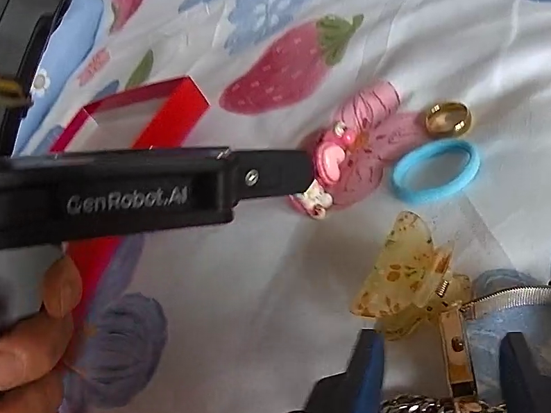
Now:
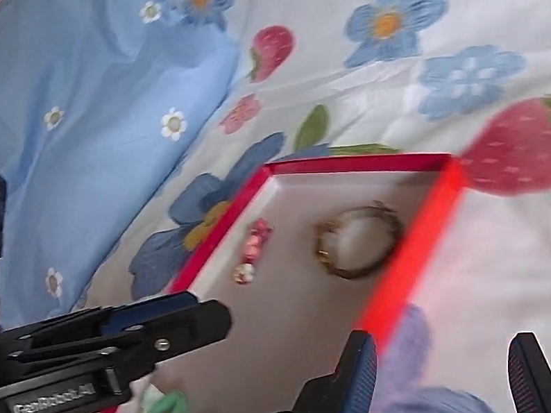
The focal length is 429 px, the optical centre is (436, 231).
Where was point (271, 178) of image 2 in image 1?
[88, 120]
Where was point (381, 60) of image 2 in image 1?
[205, 2]
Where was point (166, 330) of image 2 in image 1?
moved
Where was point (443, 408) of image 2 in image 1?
[136, 313]
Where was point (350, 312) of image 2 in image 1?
hidden
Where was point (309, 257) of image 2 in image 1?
hidden
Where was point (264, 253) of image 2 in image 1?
hidden
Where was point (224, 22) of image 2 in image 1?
out of view
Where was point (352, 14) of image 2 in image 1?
out of view
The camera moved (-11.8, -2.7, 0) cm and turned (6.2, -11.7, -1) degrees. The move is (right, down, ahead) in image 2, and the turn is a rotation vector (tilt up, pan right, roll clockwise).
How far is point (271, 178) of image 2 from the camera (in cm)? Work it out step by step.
Match in image 1: (88, 120)
Lens distortion: too large to triangulate
Estimated depth ≈ 38.7 cm
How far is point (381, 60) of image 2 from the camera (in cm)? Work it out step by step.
Match in image 1: (205, 2)
Lens distortion: too large to triangulate
Estimated depth ≈ 48.7 cm
